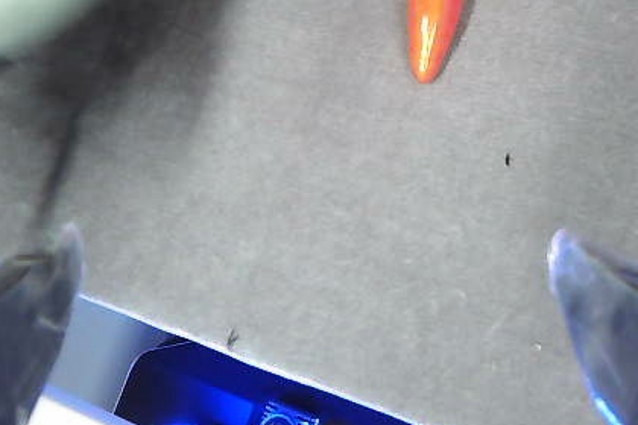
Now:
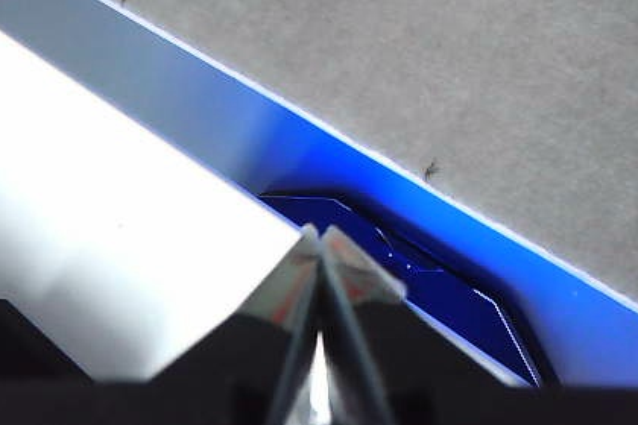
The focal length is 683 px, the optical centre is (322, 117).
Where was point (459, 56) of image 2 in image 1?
[240, 218]
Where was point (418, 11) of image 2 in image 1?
[196, 181]
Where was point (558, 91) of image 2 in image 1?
[331, 235]
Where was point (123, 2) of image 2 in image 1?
out of view
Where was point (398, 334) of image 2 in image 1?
on the gripper
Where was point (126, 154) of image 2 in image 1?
out of view
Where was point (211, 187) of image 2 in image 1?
hidden
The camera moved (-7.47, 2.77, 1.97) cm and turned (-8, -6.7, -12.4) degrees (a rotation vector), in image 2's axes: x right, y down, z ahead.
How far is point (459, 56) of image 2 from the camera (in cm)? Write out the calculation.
Same point in image 1: (240, 218)
Lens distortion: small
With the camera's turn undone = (240, 218) rotated by (8, 6.7, 12.4) degrees = (311, 111)
Parallax in x = 311 - 459 = -148 px
Pixels from centre = 311 - 322 = -11 px
Depth = (focal length * move right - pixels from centre * move ahead) / parallax = (683 * (-7.47) - (-11) * 1.97) / (-148) = (-5102.01 - (-21.67)) / (-148) = -5080.34 / (-148) = 34.3 cm
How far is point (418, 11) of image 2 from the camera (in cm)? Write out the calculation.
Same point in image 1: (196, 181)
Lens distortion: small
With the camera's turn undone = (196, 181) rotated by (8, 6.7, 12.4) degrees = (276, 66)
Parallax in x = 276 - 418 = -142 px
Pixels from centre = 276 - 322 = -46 px
Depth = (focal length * move right - pixels from centre * move ahead) / parallax = (683 * (-7.47) - (-46) * 1.97) / (-142) = (-5102.01 - (-90.62)) / (-142) = -5011.39 / (-142) = 35.3 cm
